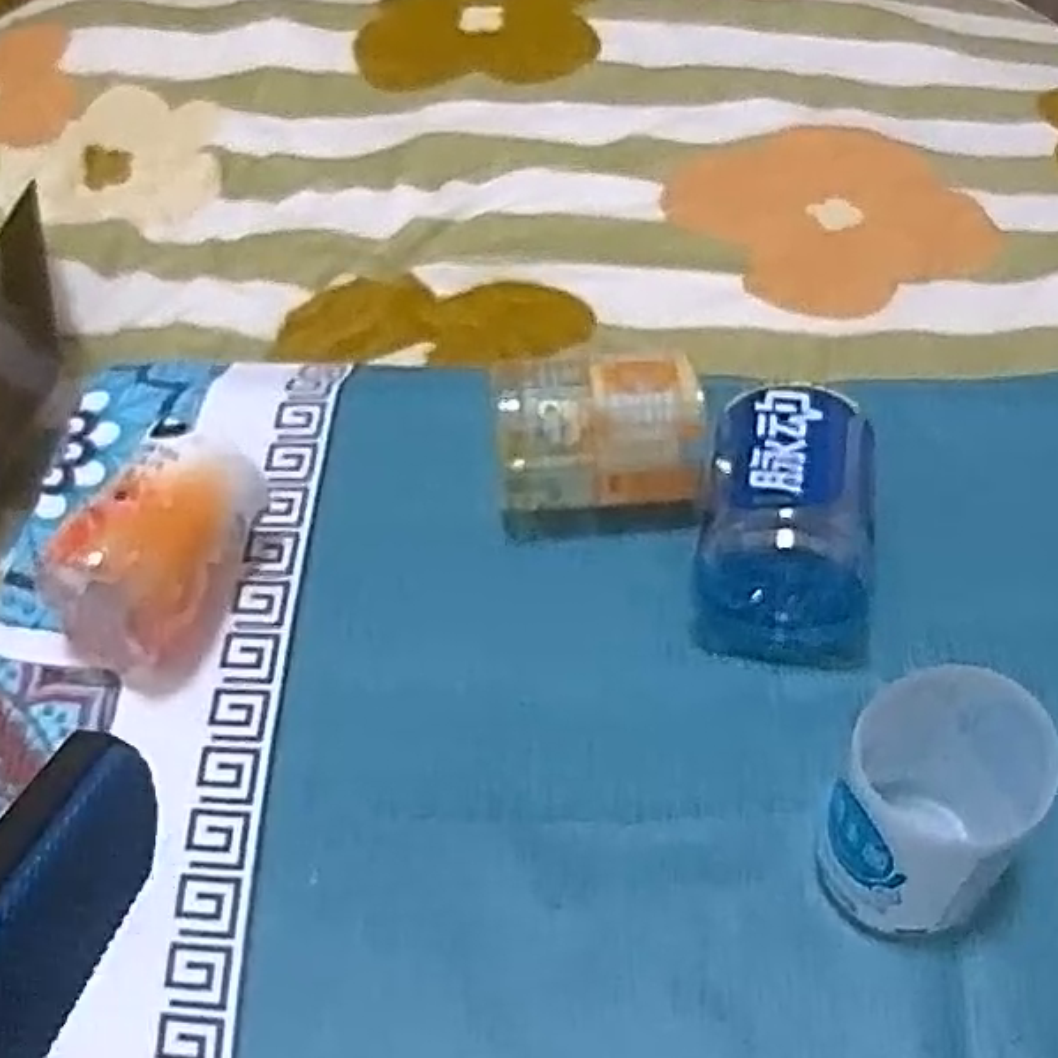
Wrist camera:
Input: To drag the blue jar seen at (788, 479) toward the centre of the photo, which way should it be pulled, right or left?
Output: left
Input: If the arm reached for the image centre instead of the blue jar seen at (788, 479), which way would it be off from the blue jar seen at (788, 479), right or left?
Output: left
